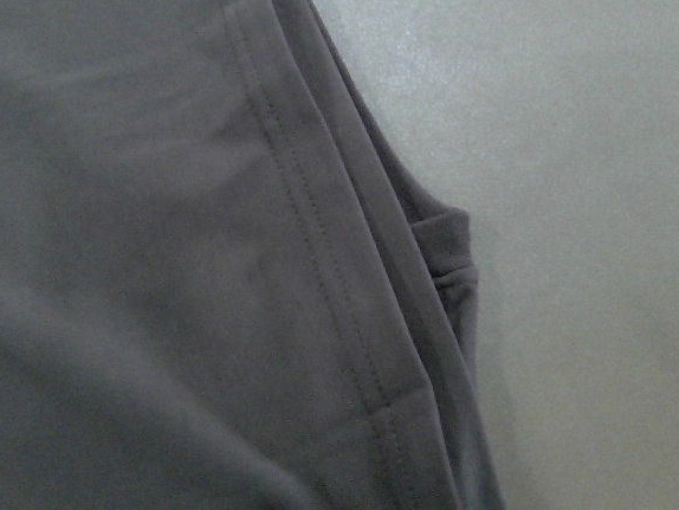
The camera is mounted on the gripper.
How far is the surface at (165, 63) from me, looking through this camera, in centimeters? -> 20 centimeters.
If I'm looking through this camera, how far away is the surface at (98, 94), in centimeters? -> 20 centimeters.
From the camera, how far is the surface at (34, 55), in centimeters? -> 20 centimeters.
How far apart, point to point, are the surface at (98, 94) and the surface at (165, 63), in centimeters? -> 3 centimeters.
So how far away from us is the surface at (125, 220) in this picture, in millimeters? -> 181 millimeters.
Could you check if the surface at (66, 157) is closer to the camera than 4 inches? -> No.
